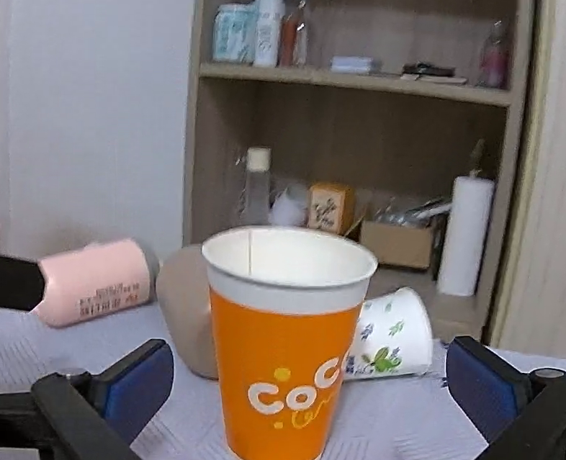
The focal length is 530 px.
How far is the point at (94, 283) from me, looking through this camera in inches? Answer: around 17.2 inches
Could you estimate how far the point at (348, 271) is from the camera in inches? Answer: around 11.2 inches
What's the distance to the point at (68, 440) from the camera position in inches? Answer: around 2.7 inches
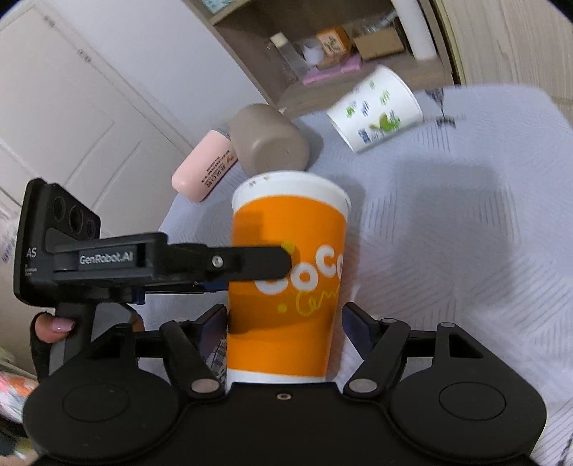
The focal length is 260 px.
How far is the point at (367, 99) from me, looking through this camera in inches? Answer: around 8.1 inches
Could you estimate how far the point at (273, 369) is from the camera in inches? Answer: around 5.2 inches
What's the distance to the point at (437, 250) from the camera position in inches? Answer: around 6.3 inches
